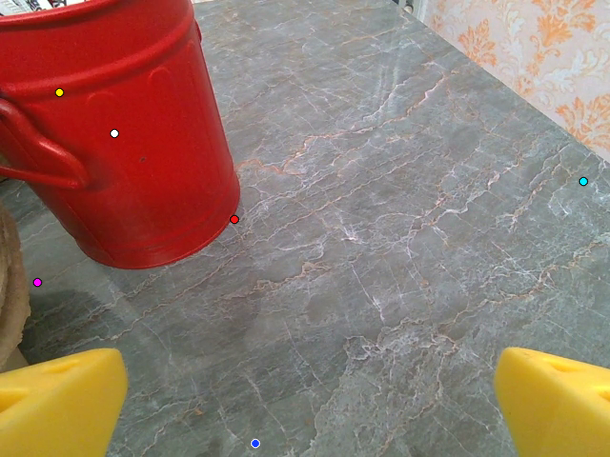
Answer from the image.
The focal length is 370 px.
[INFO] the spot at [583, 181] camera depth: 21.5 cm
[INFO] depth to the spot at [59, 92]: 10.9 cm
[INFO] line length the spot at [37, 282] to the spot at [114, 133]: 10.3 cm
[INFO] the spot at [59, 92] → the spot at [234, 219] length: 10.4 cm
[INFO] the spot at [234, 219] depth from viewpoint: 20.0 cm
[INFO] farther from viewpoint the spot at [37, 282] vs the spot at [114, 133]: the spot at [37, 282]
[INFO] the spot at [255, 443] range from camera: 13.4 cm
